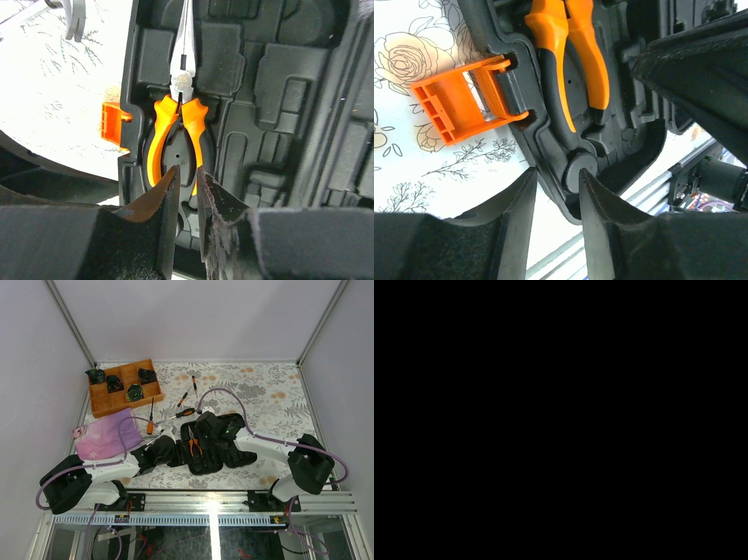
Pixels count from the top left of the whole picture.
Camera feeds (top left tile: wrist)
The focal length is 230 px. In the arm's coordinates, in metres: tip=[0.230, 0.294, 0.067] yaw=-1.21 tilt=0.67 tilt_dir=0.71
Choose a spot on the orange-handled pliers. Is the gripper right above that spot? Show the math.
Orange-handled pliers: pixel (194, 117)
Going straight down, the gripper lands at: (199, 156)
Offset right in the picture ≈ -0.003 m
Offset up in the picture ≈ 0.031 m
Picture right, in the arm's axes = (cos(yaw), sin(yaw)) = (cos(-1.21), sin(-1.21)) = (0.353, -0.936)
Picture up, in the arm's axes = (-sin(yaw), cos(yaw)) = (0.936, 0.353)
Move = offset right · picture right + offset up · picture up = -0.003 · (0.353, -0.936) + 0.031 · (0.936, 0.353) = (0.028, 0.014) m
Goal = tip + move = (0.230, 0.294) + (0.028, 0.014) = (0.258, 0.308) m
Length of the move = √(0.028² + 0.014²) = 0.031 m
Lined up (within 0.02 m)? 0.031 ≥ 0.02, so no
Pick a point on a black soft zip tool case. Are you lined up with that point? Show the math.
Black soft zip tool case: pixel (280, 87)
Going straight down, the gripper lands at: (199, 156)
Offset right in the picture ≈ 0.056 m
Offset up in the picture ≈ 0.053 m
Picture right, in the arm's axes = (cos(yaw), sin(yaw)) = (cos(-1.21), sin(-1.21)) = (0.353, -0.936)
Picture up, in the arm's axes = (-sin(yaw), cos(yaw)) = (0.936, 0.353)
Move = offset right · picture right + offset up · picture up = 0.056 · (0.353, -0.936) + 0.053 · (0.936, 0.353) = (0.069, -0.034) m
Goal = tip + move = (0.230, 0.294) + (0.069, -0.034) = (0.299, 0.260) m
Length of the move = √(0.069² + (-0.034)²) = 0.077 m
Lined up (within 0.02 m)? 0.077 ≥ 0.02, so no
